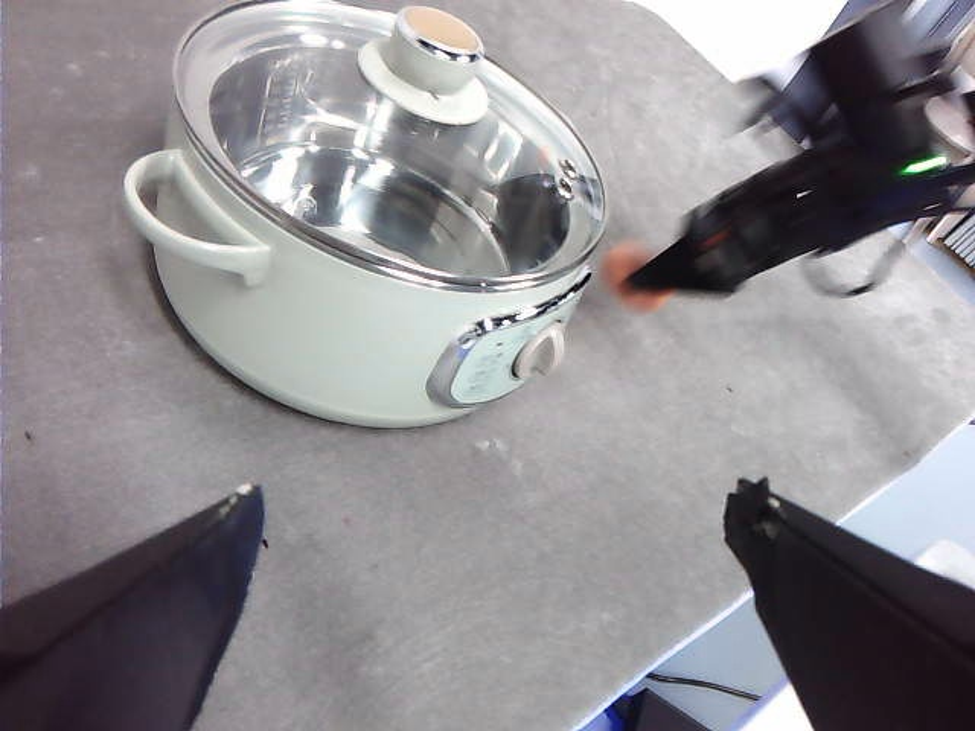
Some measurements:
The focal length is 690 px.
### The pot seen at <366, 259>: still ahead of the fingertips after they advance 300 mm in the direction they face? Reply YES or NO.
NO

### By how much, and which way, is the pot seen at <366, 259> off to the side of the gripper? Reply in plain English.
58 mm to the left, more or less.

